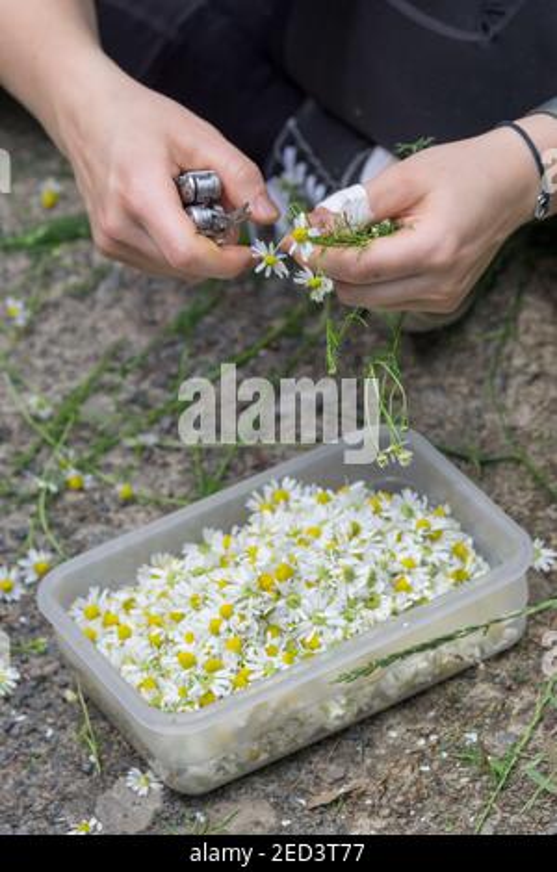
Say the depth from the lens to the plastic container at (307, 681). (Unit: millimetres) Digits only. 1123
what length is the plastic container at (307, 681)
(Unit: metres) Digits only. 0.215
